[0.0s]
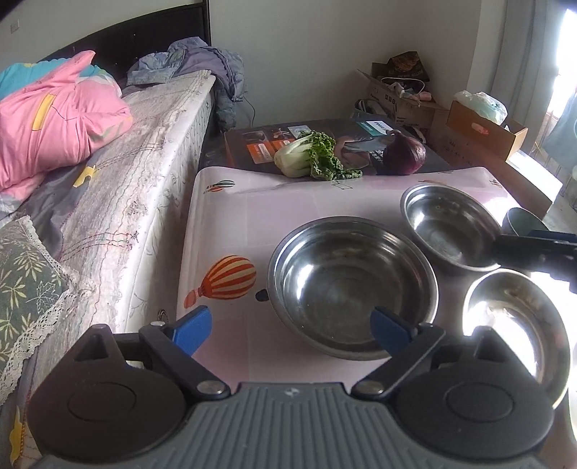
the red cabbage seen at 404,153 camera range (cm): 50
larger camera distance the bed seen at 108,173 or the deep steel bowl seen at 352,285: bed
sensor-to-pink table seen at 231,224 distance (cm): 36
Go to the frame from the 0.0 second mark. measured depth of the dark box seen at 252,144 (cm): 62
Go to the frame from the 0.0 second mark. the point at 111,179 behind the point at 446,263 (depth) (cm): 9
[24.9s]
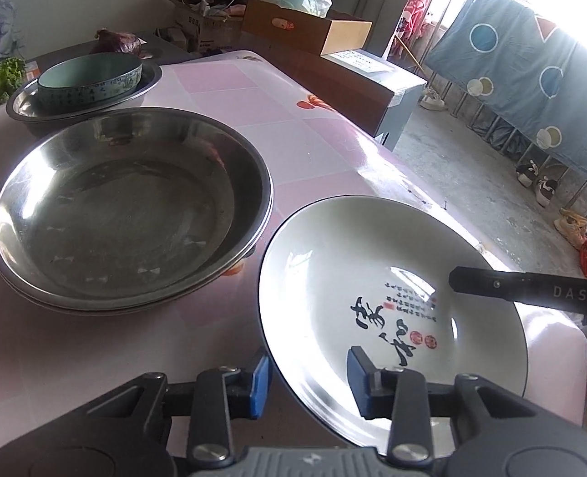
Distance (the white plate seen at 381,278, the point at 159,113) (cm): 21
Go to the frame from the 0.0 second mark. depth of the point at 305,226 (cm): 28
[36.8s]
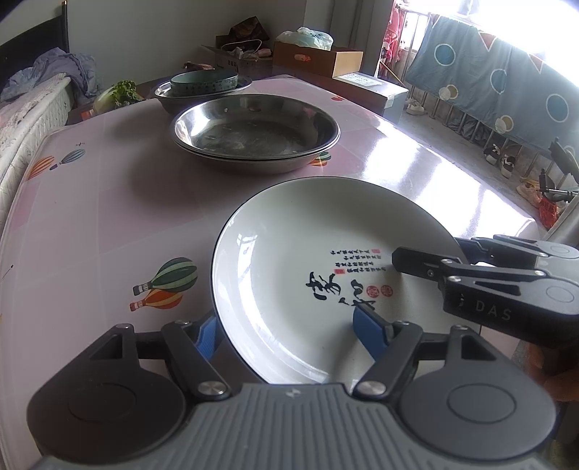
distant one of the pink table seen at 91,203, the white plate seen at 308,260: pink table
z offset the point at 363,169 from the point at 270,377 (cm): 19
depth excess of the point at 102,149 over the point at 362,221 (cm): 8
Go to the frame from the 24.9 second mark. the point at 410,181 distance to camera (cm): 34
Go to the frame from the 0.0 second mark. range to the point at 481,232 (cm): 32
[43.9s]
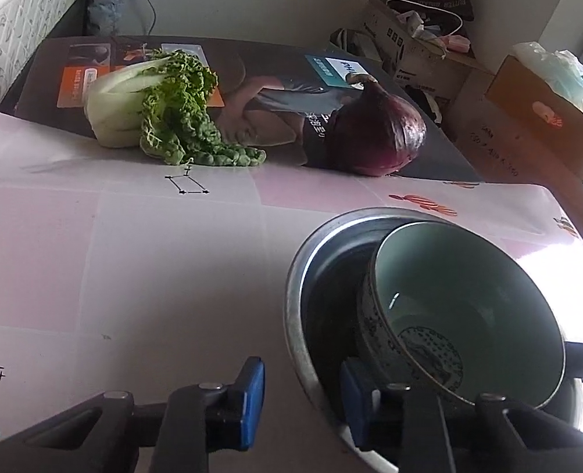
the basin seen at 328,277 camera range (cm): 20
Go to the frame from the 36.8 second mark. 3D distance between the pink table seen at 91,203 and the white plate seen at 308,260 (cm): 23
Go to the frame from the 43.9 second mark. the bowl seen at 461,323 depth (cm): 22
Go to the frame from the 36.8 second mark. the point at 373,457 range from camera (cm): 4
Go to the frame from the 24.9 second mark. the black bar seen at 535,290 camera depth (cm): 16
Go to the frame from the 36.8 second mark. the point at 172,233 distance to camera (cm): 21
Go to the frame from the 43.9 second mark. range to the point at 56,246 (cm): 22
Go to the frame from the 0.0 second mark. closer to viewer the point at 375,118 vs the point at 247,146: point at 247,146
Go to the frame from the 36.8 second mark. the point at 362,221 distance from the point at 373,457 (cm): 19
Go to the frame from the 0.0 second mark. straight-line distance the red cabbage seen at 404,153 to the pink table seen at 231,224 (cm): 38
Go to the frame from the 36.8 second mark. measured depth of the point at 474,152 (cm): 173
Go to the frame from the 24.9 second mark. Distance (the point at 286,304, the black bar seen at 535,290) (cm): 14
